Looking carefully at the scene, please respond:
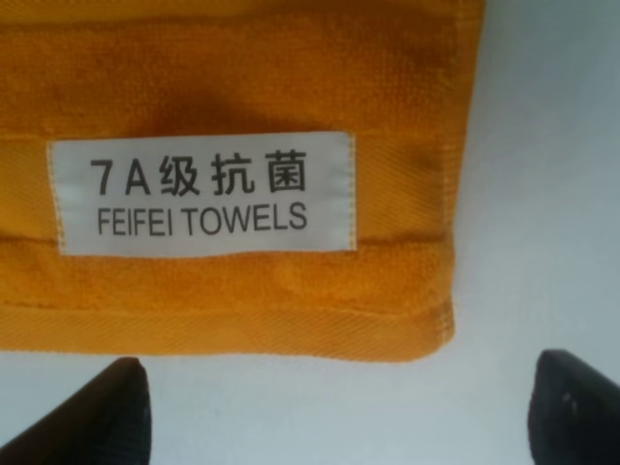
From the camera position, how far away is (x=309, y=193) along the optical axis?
0.148m

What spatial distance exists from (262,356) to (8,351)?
2.98 inches

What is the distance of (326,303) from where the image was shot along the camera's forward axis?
0.521 feet

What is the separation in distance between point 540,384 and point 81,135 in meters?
0.124

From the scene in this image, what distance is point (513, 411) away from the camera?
173 millimetres

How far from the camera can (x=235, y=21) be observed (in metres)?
0.144

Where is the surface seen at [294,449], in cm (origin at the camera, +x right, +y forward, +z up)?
(-0.6, 18.4, -6.6)

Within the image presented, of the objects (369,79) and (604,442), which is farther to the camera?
(369,79)

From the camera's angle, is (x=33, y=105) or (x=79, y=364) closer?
(x=33, y=105)

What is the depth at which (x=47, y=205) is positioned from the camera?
158 mm

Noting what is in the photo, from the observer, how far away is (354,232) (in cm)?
14.9

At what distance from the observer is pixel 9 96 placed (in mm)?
154

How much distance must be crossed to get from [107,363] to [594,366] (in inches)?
5.73

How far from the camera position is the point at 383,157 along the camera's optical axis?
0.143 meters

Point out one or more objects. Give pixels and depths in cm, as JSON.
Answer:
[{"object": "label", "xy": [204, 194], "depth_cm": 14.8}]

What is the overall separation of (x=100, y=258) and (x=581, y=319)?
5.28 inches

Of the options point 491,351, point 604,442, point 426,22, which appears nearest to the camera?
point 604,442

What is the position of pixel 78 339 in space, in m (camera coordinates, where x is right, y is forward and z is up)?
(-0.069, 0.172, -0.030)
